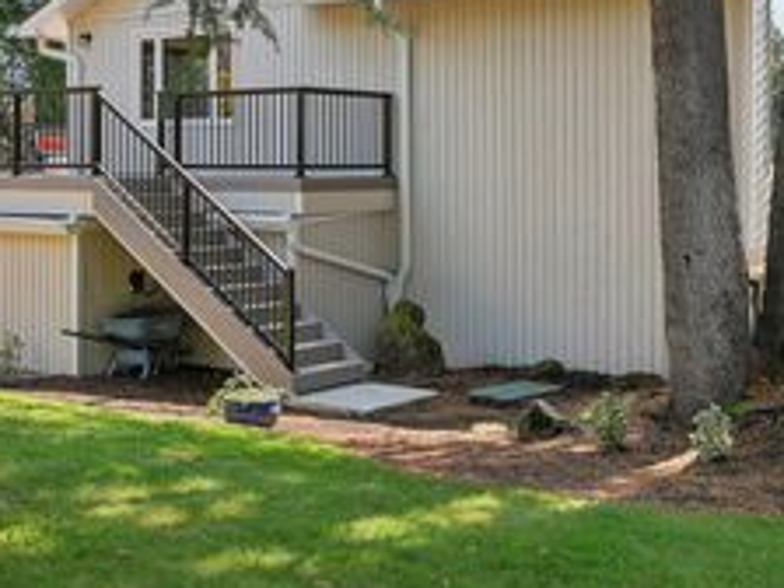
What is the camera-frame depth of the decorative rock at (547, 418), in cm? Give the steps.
Edges: (515, 425), (572, 425)
Real span across the line of sight: about 38.8 cm
Span in the image = 572 - 515 = 57 px
Focal length: about 1170 px
Depth = focal length * real span / span in the image = 1170 * 38.8 / 57 = 796.4 cm
